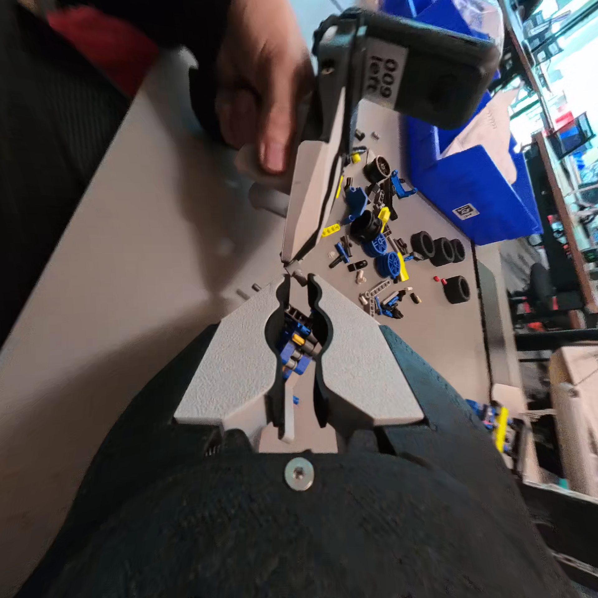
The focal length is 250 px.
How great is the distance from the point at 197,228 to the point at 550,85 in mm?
6486

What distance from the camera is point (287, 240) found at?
13.9cm

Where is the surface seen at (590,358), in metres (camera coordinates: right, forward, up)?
(0.400, 0.344, -0.082)

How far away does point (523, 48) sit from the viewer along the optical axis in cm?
211.7

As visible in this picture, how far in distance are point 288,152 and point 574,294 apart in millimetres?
1988

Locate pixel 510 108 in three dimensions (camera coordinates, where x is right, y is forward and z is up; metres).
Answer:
(3.580, 4.238, 3.212)

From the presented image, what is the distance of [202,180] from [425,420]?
0.696 ft

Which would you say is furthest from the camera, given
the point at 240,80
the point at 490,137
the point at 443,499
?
the point at 490,137

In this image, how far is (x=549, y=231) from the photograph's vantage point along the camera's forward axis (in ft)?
4.884

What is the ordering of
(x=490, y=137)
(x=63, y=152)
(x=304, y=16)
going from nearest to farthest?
(x=63, y=152), (x=304, y=16), (x=490, y=137)

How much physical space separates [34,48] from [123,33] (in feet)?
1.879

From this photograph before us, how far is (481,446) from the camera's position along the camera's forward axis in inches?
2.29

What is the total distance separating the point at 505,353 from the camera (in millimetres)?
518

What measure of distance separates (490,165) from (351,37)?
337mm

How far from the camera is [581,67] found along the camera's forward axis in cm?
374.2

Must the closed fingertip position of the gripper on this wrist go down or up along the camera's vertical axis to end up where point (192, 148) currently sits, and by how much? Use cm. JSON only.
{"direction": "up", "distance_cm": 10.4}

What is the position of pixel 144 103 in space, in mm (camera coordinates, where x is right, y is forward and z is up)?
(-113, 183, 143)

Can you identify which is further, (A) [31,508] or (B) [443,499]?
(A) [31,508]

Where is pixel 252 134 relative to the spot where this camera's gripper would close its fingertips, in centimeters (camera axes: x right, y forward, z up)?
(-3.2, 1.9, 9.8)

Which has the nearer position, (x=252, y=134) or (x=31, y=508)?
(x=31, y=508)

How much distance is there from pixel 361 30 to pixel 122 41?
25.86 inches

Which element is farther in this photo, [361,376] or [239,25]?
[239,25]

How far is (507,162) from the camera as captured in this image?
18.22 inches

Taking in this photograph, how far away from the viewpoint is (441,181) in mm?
401

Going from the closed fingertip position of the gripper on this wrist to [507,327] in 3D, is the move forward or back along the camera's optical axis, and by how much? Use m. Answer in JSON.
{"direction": "forward", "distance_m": 0.403}

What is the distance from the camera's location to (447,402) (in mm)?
68

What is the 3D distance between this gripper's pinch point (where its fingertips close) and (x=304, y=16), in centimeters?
40.8
